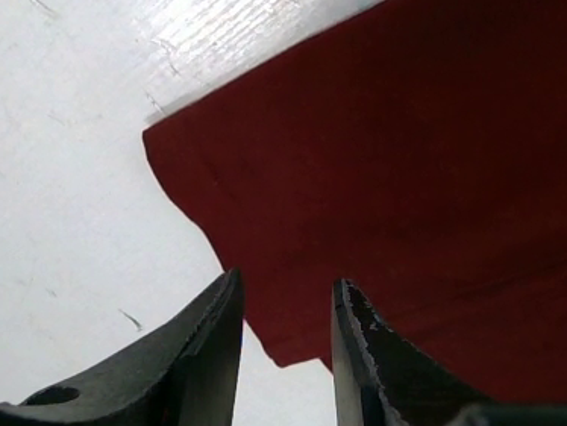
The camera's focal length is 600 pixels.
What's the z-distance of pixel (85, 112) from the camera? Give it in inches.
Approximately 9.4 in.
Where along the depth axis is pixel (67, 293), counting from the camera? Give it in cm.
Approximately 28.2 cm.
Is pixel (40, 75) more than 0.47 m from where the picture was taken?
No.
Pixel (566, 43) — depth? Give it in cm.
Approximately 19.3 cm.
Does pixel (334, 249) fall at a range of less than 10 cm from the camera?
No.
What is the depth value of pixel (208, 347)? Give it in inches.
Approximately 3.9 in.
